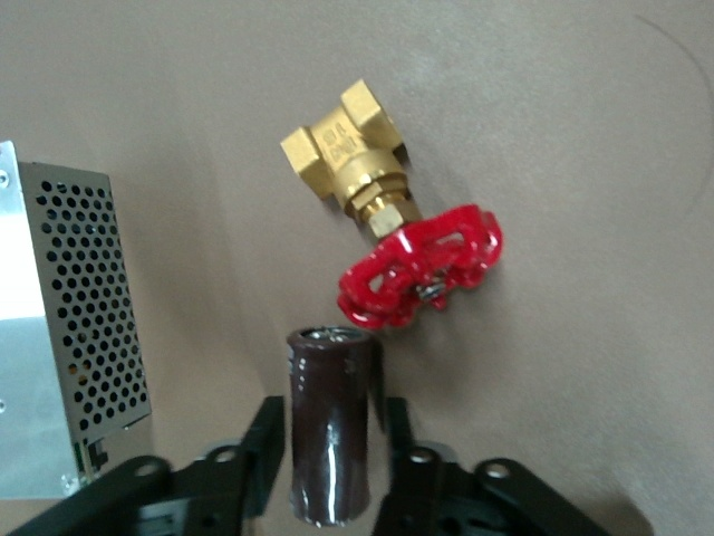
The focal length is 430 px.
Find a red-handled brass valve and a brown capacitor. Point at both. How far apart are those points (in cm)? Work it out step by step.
Red-handled brass valve: at (340, 155), depth ≈ 13.5 cm
Brown capacitor: at (330, 357), depth ≈ 13.6 cm
Gap across the image ≈ 6.3 cm
Depth gap = 13.6 − 13.5 = 0.1 cm
Total distance = √(gap across the image² + depth gap²) = √(6.3² + 0.1²) = 6.3 cm
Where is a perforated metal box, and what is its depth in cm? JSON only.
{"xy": [73, 382], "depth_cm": 15.8}
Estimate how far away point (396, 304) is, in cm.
11.8
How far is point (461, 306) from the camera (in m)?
0.151
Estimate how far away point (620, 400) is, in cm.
14.0
